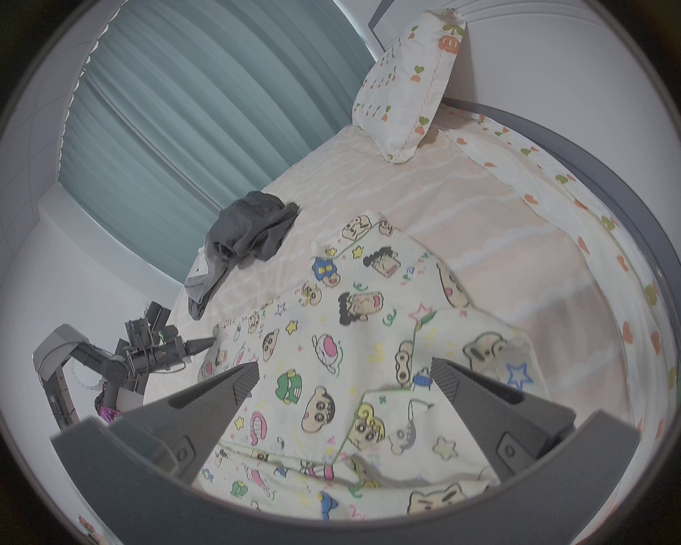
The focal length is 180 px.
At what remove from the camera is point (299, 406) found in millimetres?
197

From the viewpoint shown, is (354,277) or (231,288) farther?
(231,288)

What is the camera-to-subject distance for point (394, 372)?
0.171m

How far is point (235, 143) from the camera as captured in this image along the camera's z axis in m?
1.070

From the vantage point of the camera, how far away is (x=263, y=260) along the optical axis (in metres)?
0.483

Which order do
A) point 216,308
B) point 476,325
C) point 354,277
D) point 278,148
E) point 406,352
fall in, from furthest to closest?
point 278,148, point 216,308, point 354,277, point 406,352, point 476,325

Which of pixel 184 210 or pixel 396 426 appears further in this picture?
pixel 184 210

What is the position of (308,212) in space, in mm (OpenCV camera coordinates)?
(-84, -163, 473)

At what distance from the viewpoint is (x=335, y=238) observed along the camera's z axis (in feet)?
1.076

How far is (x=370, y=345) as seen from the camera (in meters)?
0.198

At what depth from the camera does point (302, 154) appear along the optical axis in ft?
3.919

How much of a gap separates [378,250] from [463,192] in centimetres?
16.1

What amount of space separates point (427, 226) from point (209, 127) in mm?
1620

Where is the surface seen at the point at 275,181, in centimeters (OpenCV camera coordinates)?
(-40.7, -57.2, 104.0)

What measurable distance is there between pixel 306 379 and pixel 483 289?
233mm

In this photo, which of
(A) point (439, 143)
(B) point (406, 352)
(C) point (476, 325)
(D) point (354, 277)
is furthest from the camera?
(A) point (439, 143)

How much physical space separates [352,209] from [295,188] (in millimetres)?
420

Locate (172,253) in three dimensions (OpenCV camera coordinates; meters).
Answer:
(-2.062, -0.237, 1.757)

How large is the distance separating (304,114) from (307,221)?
1.096 m

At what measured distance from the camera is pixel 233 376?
6.6cm

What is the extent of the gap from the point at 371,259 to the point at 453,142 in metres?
0.339

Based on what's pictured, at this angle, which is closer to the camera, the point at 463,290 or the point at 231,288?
the point at 463,290

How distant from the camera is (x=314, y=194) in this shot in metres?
0.524
